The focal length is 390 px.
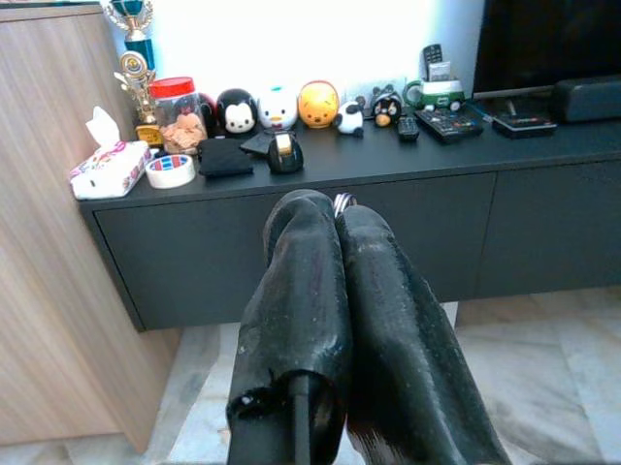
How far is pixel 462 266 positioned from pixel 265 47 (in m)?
0.717

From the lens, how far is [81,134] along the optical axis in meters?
0.781

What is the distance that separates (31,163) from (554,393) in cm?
118.5

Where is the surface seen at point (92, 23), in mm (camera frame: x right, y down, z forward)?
(-478, -449, 873)

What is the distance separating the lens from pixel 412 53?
39.90 inches

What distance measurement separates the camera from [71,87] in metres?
0.765

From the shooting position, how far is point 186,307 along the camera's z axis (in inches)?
34.52

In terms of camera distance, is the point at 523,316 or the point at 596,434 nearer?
the point at 596,434

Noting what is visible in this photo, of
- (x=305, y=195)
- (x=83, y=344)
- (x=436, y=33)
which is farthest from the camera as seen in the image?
(x=436, y=33)

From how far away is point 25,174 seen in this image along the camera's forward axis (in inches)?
24.55

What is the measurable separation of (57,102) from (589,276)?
117.1 centimetres

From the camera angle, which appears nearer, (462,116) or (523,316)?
(462,116)

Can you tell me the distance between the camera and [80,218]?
748 mm

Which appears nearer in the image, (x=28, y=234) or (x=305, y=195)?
(x=305, y=195)

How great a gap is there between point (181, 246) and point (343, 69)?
24.37 inches

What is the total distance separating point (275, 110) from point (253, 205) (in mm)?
313

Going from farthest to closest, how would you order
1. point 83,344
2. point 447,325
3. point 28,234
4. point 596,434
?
point 596,434
point 83,344
point 28,234
point 447,325

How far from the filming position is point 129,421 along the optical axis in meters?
0.829

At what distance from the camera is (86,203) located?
28.91 inches

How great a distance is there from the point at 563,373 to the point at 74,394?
1107 millimetres

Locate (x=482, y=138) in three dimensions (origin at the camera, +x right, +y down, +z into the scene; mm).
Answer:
(378, -184, 826)

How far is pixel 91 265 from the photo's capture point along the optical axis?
30.09 inches

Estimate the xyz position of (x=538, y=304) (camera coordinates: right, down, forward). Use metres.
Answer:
(0.684, 0.239, 1.130)
